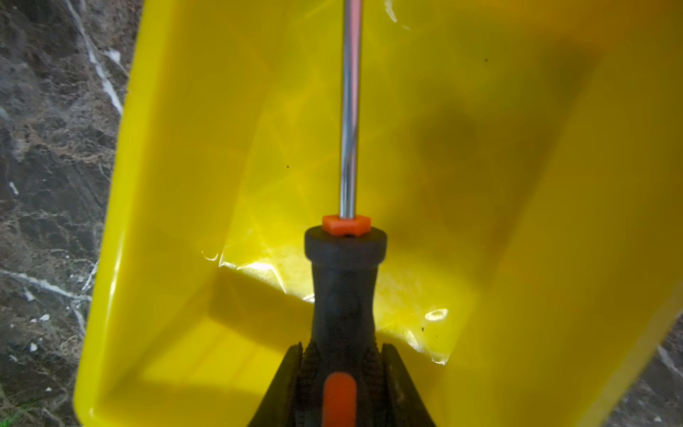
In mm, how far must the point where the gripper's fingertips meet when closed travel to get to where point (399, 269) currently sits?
67

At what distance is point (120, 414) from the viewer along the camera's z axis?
104 mm

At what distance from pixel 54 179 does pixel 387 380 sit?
24.9cm

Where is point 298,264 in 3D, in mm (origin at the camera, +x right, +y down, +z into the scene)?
(-26, 28, 154)

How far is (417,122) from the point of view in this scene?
0.428 ft

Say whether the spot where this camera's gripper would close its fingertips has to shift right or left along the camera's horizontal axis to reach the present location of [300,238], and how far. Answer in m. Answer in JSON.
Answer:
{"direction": "left", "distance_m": 0.023}

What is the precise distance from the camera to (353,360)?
0.234 feet

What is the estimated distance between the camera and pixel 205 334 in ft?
0.508

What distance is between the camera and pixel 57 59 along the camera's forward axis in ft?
0.514

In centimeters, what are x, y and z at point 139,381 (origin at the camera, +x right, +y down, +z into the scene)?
(-9.6, 7.4, 11.5)

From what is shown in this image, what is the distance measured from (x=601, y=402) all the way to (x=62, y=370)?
0.338m

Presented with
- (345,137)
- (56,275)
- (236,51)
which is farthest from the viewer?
(56,275)

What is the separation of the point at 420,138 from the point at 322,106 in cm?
5.7

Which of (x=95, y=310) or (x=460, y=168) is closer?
(x=95, y=310)

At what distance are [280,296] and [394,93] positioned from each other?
0.442ft

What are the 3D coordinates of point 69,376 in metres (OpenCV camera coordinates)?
(-0.223, 0.122, 0.197)

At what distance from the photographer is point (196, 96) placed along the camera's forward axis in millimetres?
89

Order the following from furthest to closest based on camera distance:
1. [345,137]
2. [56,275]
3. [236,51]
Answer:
[56,275] → [236,51] → [345,137]

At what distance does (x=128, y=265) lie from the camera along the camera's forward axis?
89 millimetres

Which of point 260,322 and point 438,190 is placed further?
point 260,322

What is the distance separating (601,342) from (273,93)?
6.78 inches

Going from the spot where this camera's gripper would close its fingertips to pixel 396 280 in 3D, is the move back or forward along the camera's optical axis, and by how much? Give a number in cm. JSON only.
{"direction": "forward", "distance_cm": 5.3}

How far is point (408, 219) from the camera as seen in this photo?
0.458 feet

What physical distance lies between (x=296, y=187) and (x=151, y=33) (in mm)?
86

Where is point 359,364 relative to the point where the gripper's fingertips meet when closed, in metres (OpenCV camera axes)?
(0.007, -0.009, -0.022)

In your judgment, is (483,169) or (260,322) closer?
(483,169)

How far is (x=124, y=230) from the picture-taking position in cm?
8.3
